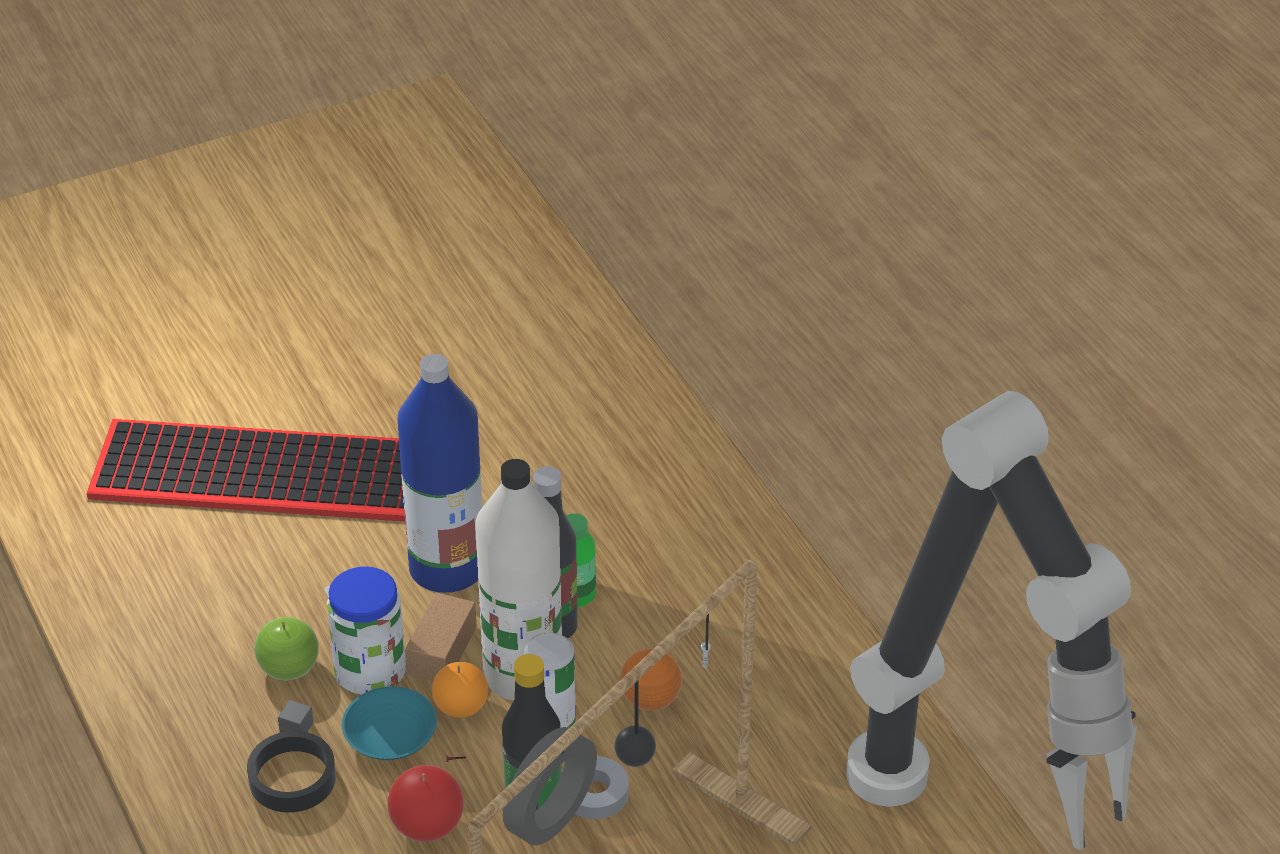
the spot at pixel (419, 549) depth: 3.09m
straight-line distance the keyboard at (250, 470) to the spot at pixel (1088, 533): 1.57m
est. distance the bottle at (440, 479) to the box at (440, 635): 0.17m
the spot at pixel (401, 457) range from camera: 3.02m
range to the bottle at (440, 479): 3.00m
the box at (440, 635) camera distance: 3.02m
